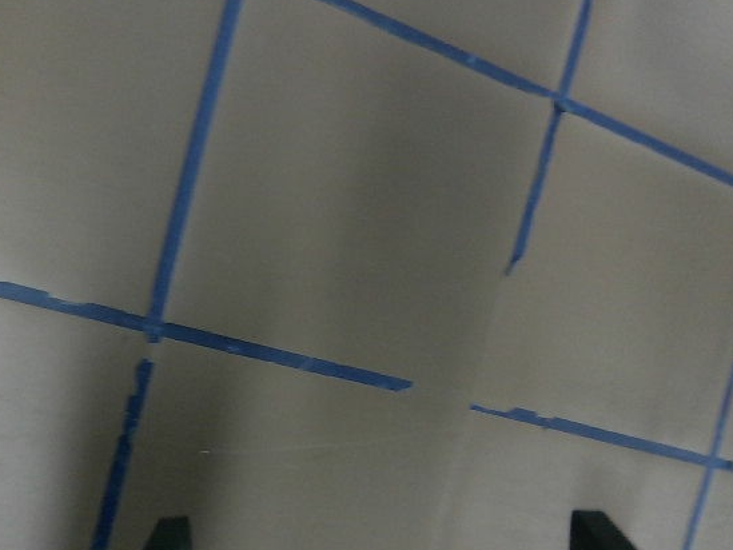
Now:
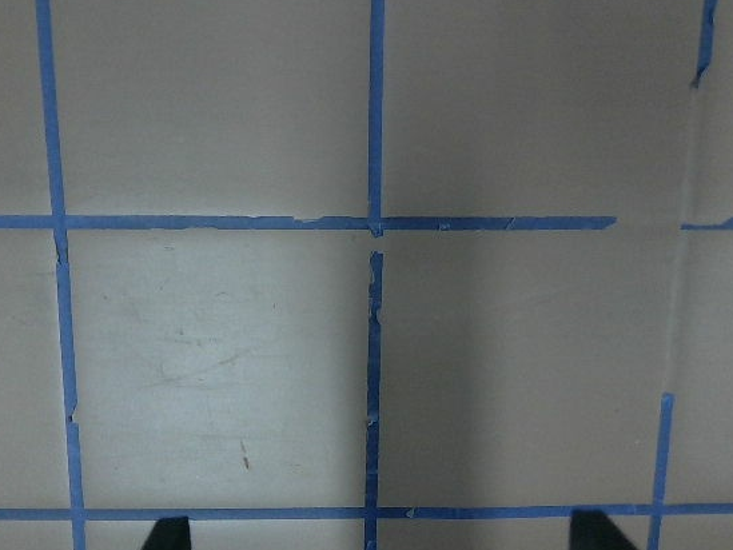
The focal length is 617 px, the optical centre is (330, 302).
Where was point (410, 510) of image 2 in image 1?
out of view
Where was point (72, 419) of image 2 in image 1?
out of view
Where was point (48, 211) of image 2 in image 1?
out of view
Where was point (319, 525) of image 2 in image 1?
out of view
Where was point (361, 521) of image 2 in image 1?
out of view
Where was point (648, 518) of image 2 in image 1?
out of view
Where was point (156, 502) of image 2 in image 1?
out of view
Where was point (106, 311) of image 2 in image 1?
out of view
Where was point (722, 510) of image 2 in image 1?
out of view
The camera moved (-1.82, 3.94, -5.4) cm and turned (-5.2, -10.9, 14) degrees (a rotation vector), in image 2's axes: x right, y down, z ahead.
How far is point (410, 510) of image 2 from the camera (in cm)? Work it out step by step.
Same point in image 1: out of view, so can't triangulate
Depth ≈ 51.9 cm
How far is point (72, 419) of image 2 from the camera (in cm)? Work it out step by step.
Same point in image 1: out of view, so can't triangulate
Depth ≈ 49.8 cm
